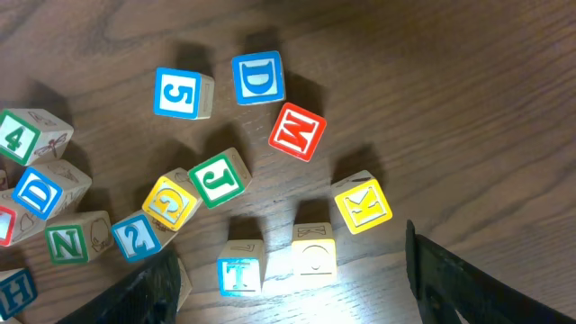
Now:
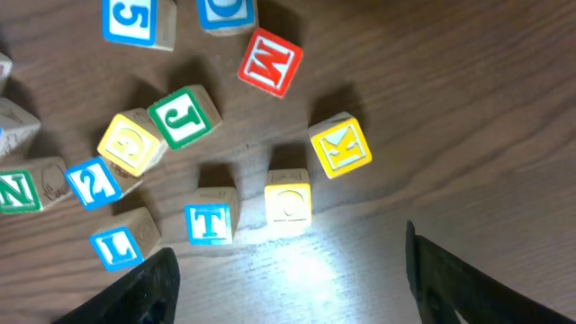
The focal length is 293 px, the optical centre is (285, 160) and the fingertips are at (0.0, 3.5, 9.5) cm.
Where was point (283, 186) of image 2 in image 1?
[309, 241]
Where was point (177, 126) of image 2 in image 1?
[213, 187]
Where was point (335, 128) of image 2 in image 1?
[357, 188]
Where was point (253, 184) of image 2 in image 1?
[279, 237]
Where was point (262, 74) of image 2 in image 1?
[290, 141]
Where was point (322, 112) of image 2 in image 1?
[344, 170]
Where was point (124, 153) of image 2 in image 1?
[165, 210]
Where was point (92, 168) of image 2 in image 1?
[136, 224]
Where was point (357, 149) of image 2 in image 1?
[378, 207]
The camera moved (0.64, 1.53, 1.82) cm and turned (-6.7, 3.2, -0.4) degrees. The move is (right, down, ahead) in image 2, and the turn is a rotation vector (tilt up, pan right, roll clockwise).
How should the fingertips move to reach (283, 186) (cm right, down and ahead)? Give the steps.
Same point in image 1: (309, 241)
Lens distortion: small
Corrected for the turn = (309, 241) rotated by (6.7, -3.2, 0.4) degrees = (292, 205)
Shift in y = 205 - 186 = 19 px
Pixels from centre = 205 - 160 = 45 px
Depth = (focal length × move down - pixels from centre × move ahead) / shift = (293 × 1.53 - 45 × 1.82) / 19 = (448.29 - 81.9) / 19 = 366.39 / 19 = 19.3 cm
Right of the camera = (x - centre x) × depth / focal length = (283 - 285) × 19.3 / 293 = -0.1 cm
Down from the camera = (y - centre y) × depth / focal length = (186 - 160) × 19.3 / 293 = 1.7 cm
From the fingertips = (right, down, depth) - fingertips = (-0.1, 1.7, 19.3) - (0.0, 3.5, 9.5) = (-0.1, -1.8, 9.8) cm
Between the fingers? no
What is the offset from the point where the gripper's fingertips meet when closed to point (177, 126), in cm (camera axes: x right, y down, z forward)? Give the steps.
Same point in image 1: (213, 187)
Lens distortion: small
Corrected for the turn = (213, 187) rotated by (6.7, -3.2, 0.4) degrees = (196, 152)
Shift in y = 152 - 126 = 26 px
Pixels from centre = 152 - 160 = -8 px
Depth = (focal length × move down - pixels from centre × move ahead) / shift = (293 × 1.53 - (-8) × 1.82) / 26 = (448.29 - (-14.56)) / 26 = 462.85 / 26 = 17.8 cm
Right of the camera = (x - centre x) × depth / focal length = (177 - 285) × 17.8 / 293 = -6.6 cm
Down from the camera = (y - centre y) × depth / focal length = (126 - 160) × 17.8 / 293 = -2.1 cm
From the fingertips = (right, down, depth) - fingertips = (-6.6, -2.1, 17.8) - (0.0, 3.5, 9.5) = (-6.6, -5.6, 8.3) cm
Between the fingers? no
